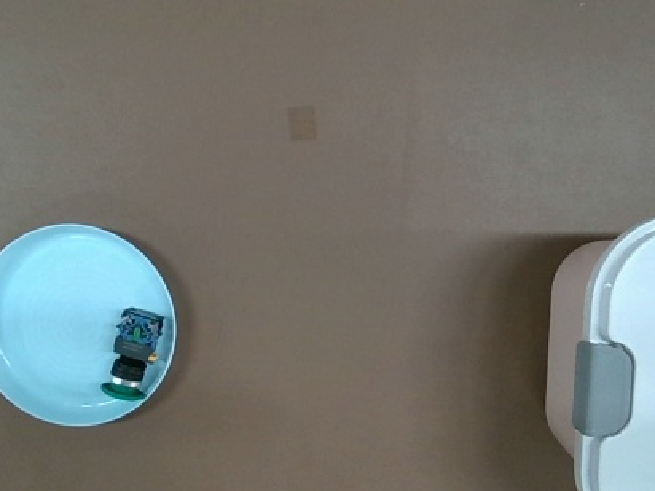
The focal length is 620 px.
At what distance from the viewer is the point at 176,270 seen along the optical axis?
55.9 cm

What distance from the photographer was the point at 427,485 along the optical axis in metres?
0.57

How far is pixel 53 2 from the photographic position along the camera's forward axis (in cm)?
54.5

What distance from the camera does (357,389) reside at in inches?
22.38

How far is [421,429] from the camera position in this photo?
0.57 metres

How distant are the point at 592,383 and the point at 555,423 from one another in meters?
0.12

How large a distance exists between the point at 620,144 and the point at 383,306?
254 millimetres

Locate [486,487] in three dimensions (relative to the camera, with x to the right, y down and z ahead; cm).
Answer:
(15.1, 22.9, 57.6)

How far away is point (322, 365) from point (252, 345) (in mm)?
68

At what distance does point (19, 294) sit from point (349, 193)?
31.6 cm

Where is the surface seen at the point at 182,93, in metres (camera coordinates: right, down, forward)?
(-0.129, -0.134, 0.551)

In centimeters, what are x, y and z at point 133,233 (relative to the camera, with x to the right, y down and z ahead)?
(-17.7, -1.1, 55.6)

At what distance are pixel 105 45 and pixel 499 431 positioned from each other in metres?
0.50

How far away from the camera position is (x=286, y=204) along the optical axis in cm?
55.8

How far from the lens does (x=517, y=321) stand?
1.868 feet

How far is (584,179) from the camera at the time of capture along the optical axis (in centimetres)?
56.5

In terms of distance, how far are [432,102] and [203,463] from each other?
392 mm

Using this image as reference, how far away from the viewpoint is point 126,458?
56.5 centimetres
